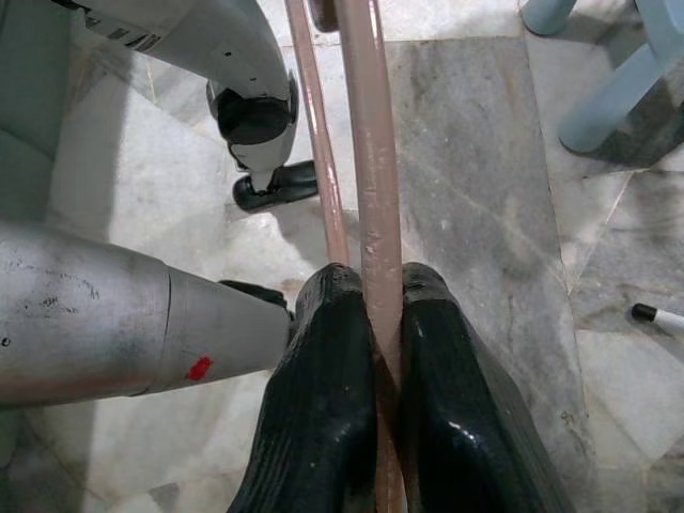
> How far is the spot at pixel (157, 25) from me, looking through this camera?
About 0.295 m
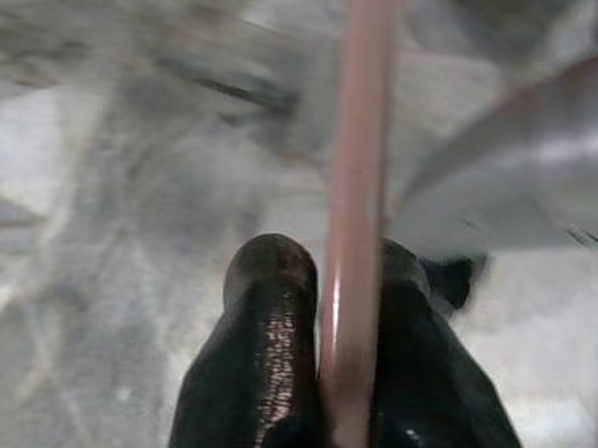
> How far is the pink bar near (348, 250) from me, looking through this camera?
About 0.069 m
